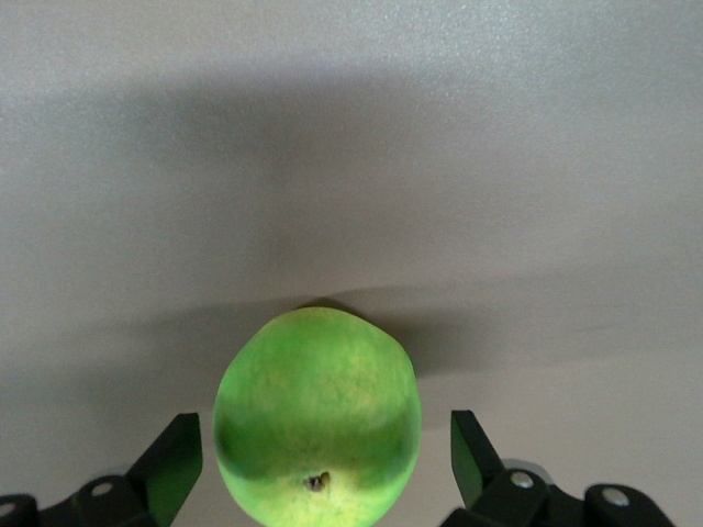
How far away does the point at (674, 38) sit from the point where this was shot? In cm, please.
14.2

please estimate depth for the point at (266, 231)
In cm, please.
17.4

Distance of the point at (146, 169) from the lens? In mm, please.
164

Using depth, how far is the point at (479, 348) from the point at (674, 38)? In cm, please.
13.5

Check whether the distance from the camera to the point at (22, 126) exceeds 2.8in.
Yep

